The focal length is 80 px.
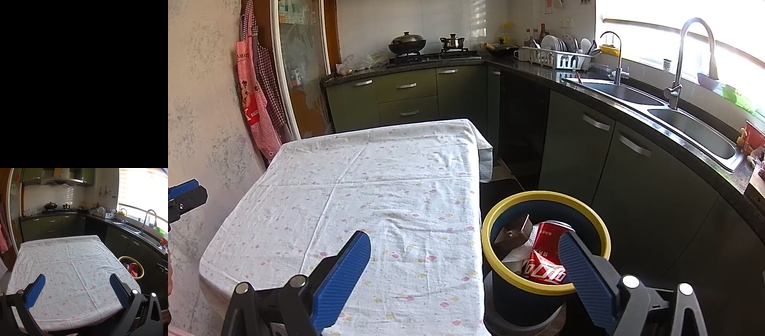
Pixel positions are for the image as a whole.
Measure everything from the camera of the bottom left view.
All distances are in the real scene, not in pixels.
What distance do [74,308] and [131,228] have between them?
133.4 centimetres

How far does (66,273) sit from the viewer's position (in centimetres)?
33.1

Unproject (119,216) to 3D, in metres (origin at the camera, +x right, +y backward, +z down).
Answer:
(0.727, -1.390, -0.720)

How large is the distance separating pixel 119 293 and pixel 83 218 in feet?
5.397

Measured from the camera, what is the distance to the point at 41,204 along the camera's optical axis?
1.489 meters

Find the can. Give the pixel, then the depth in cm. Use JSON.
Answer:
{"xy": [133, 270], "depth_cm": 45.4}

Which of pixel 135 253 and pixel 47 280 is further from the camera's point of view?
pixel 135 253

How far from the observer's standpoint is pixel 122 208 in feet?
4.355

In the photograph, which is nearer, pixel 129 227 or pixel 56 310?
pixel 56 310

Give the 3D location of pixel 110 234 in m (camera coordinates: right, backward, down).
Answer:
(0.386, -1.071, -0.248)

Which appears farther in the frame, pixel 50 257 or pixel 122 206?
pixel 122 206

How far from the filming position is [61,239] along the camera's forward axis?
54.6cm

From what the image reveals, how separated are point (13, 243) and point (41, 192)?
1448mm

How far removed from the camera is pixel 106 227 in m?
1.101

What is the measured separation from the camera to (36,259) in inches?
14.48

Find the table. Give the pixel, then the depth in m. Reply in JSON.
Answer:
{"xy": [72, 258], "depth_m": 0.416}

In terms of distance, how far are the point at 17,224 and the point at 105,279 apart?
1.461m

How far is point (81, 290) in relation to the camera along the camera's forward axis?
268mm

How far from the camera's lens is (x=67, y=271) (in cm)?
34.1
